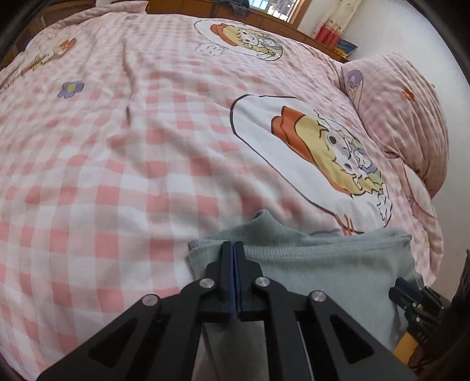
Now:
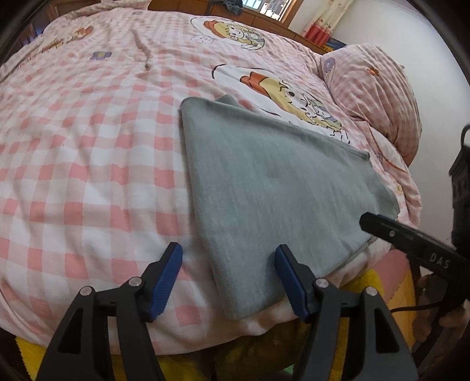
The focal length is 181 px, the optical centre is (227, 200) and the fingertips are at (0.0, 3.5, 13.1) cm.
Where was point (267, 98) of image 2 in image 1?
[312, 165]
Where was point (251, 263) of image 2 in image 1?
out of view
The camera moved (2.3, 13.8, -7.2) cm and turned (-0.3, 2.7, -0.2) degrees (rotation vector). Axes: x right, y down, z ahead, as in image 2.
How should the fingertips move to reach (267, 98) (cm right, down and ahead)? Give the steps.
Same point in image 1: (312, 165)
Lens distortion: too large to triangulate
Depth ≈ 26.7 cm
Right of the camera ≈ 6.9 cm
Down from the camera ≈ -17.5 cm
Offset = (right, down, depth) - fingertips = (6.9, -17.5, 26.7) - (0.0, 3.5, 13.1) = (6.9, -21.0, 13.6) cm
Would the fingertips close on that exact spot? no
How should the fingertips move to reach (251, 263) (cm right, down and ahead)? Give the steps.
Same point in image 1: out of view, so can't triangulate
Depth ≈ 11.2 cm
Right of the camera ≈ 1.5 cm
Down from the camera ≈ 4.1 cm
Offset = (right, down, depth) - fingertips = (1.5, 4.1, 11.2) - (0.0, 3.5, 13.1) = (1.5, 0.6, -1.9) cm
Would the fingertips close on that exact spot? yes
